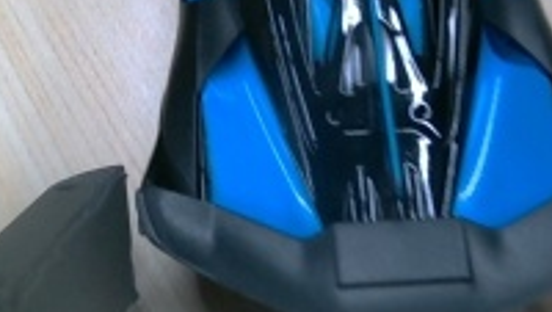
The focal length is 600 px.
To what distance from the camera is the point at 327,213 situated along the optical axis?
0.274 feet

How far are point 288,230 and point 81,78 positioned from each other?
0.069 metres

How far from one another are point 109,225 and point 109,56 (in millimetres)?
59

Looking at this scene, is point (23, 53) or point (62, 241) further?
point (23, 53)

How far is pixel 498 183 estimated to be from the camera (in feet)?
0.271

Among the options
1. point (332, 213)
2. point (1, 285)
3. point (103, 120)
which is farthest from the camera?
point (103, 120)

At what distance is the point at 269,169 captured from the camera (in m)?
0.086

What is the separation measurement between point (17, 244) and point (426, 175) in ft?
0.176

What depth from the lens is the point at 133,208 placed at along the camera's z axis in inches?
4.54

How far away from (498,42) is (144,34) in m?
0.075

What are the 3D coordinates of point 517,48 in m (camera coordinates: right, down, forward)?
(0.038, -0.017, 0.092)

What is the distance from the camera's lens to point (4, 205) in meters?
0.117

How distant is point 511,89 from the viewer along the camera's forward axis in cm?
8.9

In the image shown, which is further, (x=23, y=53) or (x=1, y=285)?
(x=23, y=53)

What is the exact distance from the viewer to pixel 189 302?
0.351ft

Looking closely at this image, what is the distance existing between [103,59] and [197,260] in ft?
0.224

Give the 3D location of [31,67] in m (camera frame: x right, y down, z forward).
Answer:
(-0.052, -0.019, 0.130)

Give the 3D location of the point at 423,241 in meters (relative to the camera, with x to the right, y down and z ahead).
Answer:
(0.019, 0.011, 0.076)

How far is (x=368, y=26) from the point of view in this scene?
0.309ft

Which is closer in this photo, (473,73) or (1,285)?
(1,285)

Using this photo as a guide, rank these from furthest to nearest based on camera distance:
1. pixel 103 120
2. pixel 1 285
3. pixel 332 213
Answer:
pixel 103 120 → pixel 332 213 → pixel 1 285

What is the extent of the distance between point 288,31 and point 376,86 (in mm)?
17

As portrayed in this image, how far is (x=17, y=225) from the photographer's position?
74 mm
